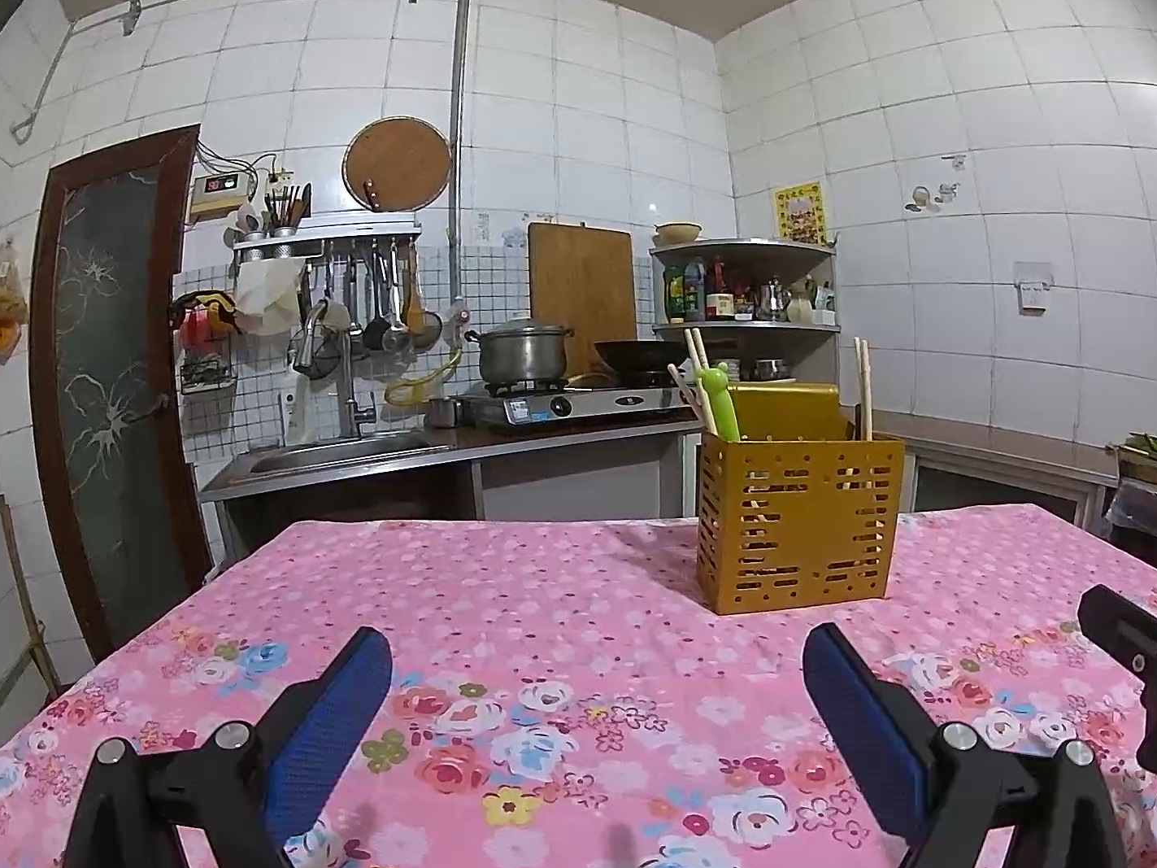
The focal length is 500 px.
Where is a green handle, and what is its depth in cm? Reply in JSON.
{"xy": [714, 381], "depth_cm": 33.5}
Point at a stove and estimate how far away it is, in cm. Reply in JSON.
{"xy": [578, 403], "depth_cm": 126.1}
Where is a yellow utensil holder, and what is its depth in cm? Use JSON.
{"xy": [795, 521], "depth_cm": 34.3}
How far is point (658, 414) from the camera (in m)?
1.419
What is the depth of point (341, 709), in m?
0.083
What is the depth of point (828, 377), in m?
1.856
